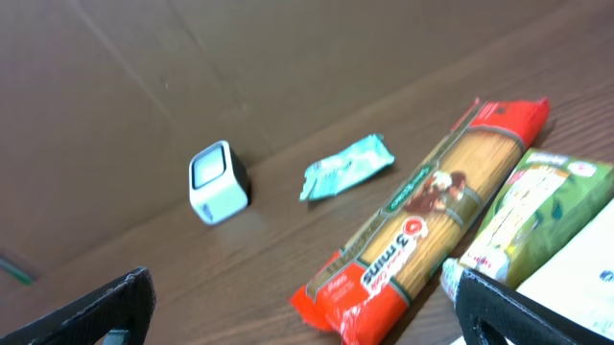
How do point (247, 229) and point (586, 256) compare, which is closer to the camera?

Point (586, 256).

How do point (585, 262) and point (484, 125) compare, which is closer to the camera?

Point (585, 262).

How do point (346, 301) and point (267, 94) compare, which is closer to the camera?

Point (346, 301).

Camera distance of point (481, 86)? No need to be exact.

444 millimeters.

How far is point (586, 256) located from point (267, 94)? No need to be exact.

524 millimeters.

